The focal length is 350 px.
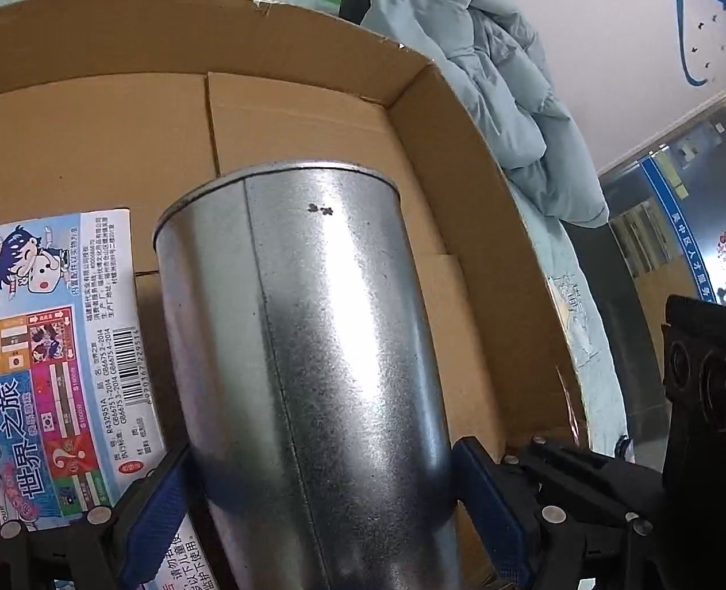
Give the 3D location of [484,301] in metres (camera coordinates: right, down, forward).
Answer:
(0.092, 0.003, 0.259)

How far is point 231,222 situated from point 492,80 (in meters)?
0.42

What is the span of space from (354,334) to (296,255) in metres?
0.02

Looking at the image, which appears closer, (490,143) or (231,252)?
(231,252)

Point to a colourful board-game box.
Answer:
(10, 382)

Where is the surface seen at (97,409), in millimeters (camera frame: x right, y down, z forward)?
(-87, 35, 88)

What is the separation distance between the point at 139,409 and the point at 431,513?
98 mm

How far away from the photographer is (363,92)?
11.42 inches

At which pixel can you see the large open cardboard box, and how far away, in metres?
(475, 186), 0.257 metres

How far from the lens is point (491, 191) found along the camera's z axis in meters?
0.25

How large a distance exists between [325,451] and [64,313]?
0.332 ft

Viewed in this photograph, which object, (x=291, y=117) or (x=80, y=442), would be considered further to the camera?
(x=291, y=117)

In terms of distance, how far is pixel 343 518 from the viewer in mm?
74

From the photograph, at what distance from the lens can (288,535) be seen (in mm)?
72

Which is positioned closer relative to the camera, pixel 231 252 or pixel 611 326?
pixel 231 252

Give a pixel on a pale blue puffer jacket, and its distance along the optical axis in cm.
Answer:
[504, 83], 36.2 cm

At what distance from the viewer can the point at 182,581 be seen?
0.08 meters

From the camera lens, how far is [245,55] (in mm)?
213

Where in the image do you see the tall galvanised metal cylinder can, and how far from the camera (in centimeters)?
[308, 393], 8.0 centimeters

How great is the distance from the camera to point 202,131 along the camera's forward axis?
193 mm

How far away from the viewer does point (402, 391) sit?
0.09m
